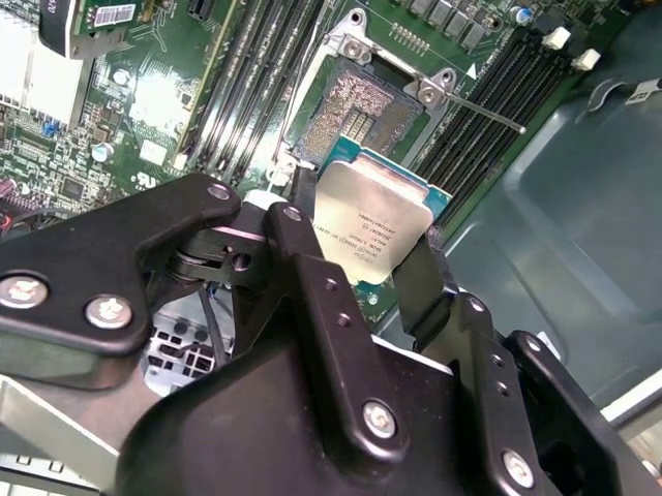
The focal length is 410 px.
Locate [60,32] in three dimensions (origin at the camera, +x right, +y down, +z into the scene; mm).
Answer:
(-93, -74, 140)

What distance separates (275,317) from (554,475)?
71 millimetres

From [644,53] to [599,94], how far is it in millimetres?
23

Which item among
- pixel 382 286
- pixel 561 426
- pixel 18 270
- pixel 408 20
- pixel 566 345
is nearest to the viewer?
pixel 18 270

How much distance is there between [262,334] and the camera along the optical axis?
0.302 feet

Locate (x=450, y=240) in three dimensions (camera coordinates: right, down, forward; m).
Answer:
(0.078, -0.004, 0.266)

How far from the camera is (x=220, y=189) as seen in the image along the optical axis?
0.348ft

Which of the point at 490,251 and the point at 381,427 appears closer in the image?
the point at 381,427

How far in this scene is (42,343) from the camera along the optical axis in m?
0.05

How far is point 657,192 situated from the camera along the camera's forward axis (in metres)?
0.15

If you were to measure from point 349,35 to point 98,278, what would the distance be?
0.586 feet

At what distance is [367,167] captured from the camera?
13.9 cm

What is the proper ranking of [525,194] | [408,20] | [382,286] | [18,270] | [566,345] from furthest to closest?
1. [382,286]
2. [525,194]
3. [408,20]
4. [566,345]
5. [18,270]

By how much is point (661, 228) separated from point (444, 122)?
11.6cm

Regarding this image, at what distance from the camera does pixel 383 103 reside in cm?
22.0

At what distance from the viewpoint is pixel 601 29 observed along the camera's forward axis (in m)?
0.20

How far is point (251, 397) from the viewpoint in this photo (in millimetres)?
61

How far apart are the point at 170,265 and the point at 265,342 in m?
0.04

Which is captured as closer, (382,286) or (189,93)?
(189,93)

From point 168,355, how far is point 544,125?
0.29 meters

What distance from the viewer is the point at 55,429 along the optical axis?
56mm

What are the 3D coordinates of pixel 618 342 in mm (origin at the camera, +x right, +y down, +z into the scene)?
(101, 34, 142)

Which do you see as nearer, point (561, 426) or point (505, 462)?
point (505, 462)
